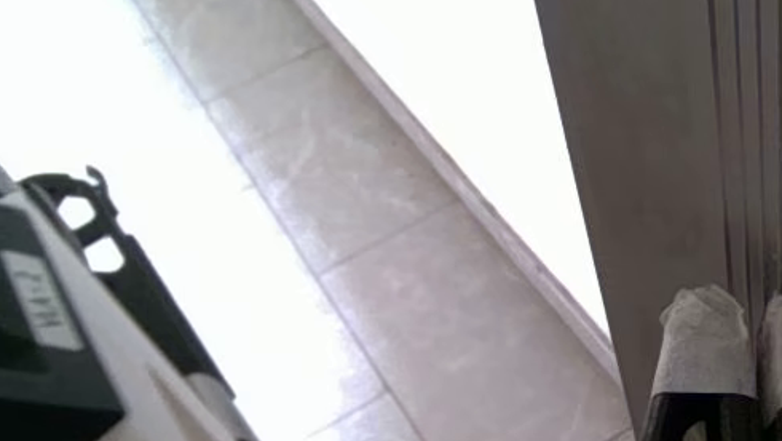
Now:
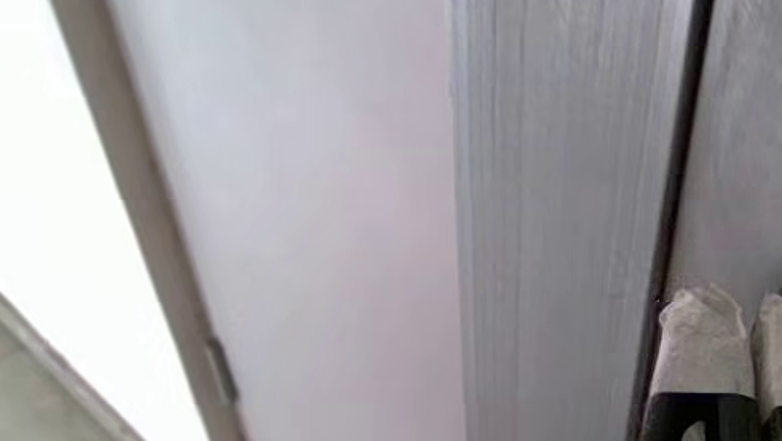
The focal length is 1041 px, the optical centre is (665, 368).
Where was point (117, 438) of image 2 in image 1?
[533, 278]
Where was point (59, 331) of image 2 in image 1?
[495, 180]
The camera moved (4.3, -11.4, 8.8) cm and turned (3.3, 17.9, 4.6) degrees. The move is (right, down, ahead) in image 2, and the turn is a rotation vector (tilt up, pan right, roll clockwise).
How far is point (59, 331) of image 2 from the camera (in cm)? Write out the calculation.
Same point in image 1: (495, 180)
Lens distortion: small
Corrected for the turn = (495, 180) rotated by (-3.3, -17.9, -4.6) degrees = (120, 254)
Shift in y = 254 - 331 = -77 px
Pixels from centre = 254 - 368 = -114 px
Depth = (focal length * move down - pixels from centre * move ahead) / shift = (1041 * (-11.4) - (-114) * 8.8) / (-77) = (-11867.4 - (-1003.2)) / (-77) = -10864.2 / (-77) = 141.1 cm
